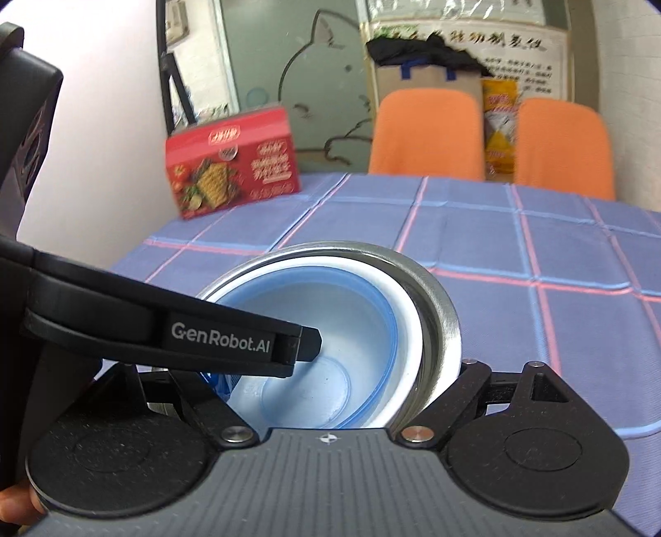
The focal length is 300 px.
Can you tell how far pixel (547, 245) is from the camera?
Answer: 30.7cm.
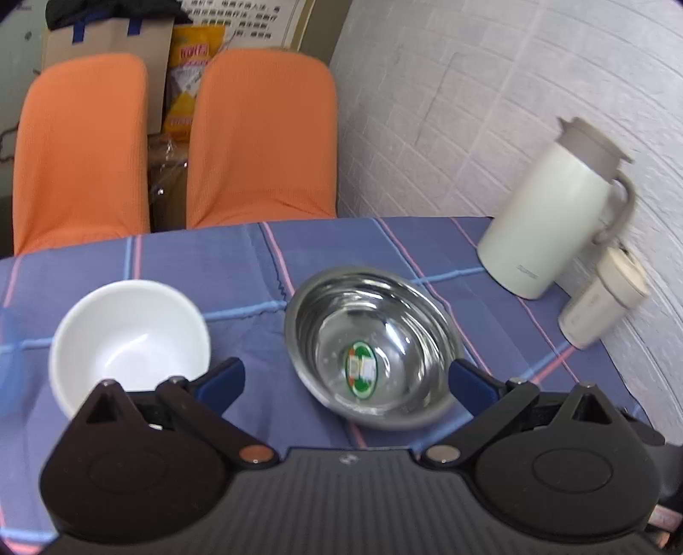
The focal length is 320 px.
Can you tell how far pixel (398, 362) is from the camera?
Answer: 26.5cm.
